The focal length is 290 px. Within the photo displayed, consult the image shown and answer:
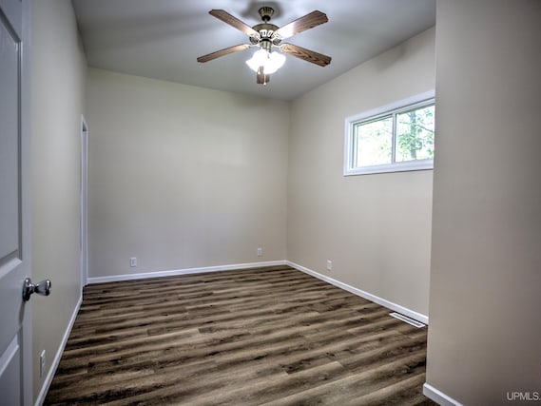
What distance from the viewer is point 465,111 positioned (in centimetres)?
164

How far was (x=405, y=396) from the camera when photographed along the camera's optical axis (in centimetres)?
182

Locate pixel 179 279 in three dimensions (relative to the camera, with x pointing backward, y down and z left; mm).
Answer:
(-4100, 1085, 1309)

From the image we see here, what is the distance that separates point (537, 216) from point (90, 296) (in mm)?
3978

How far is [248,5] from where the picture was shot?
97.8 inches

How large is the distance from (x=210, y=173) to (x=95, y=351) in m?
2.86

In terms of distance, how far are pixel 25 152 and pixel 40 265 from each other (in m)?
0.99

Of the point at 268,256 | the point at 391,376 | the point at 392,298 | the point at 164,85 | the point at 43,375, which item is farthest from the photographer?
the point at 268,256

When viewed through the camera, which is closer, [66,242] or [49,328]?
[49,328]

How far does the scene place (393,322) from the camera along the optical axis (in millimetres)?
2888

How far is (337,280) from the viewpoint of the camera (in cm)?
403

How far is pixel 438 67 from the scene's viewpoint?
177 cm

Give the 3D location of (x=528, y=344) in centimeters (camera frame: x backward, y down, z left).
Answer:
(-138, 64, -117)

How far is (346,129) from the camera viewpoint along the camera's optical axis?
3.88 metres

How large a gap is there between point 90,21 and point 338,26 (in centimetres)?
235

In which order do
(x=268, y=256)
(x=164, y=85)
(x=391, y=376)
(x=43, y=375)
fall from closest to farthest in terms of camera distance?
1. (x=43, y=375)
2. (x=391, y=376)
3. (x=164, y=85)
4. (x=268, y=256)

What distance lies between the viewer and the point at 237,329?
2620mm

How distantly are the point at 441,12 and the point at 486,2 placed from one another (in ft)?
0.82

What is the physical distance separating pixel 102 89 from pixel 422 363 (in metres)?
4.56

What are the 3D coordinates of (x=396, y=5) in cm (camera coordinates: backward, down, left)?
(-252, -167, -106)

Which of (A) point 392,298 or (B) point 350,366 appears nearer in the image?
(B) point 350,366

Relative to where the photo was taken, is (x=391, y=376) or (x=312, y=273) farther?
(x=312, y=273)

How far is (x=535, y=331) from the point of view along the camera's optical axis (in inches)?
53.2
